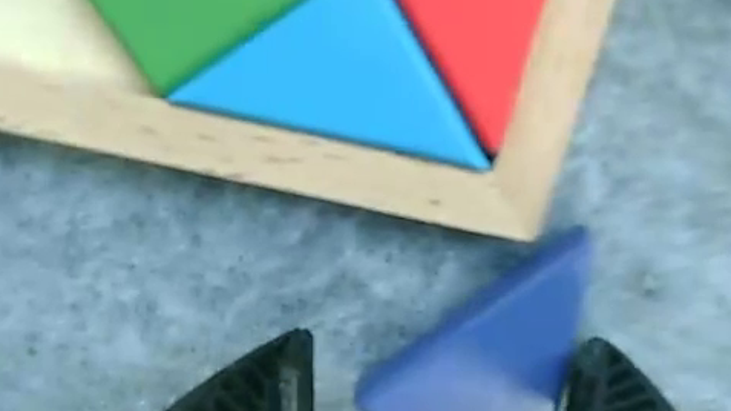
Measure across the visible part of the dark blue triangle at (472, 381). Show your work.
Actual size ~ 3.0 cm
Opposite edges: (383, 361), (559, 402)
Apparent size = sqrt((559 - 383)**2 + (402 - 361)**2) = 181 px
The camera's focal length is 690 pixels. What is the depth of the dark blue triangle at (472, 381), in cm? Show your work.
Depth = focal length * actual size / apparent size = 690 * 3.0 / 181 = 11.4 cm
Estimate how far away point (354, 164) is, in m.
0.10
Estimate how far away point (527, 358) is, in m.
0.11
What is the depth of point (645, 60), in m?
0.10
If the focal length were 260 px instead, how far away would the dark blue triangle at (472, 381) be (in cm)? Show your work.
Depth = focal length * actual size / apparent size = 260 * 3.0 / 181 = 4.3 cm
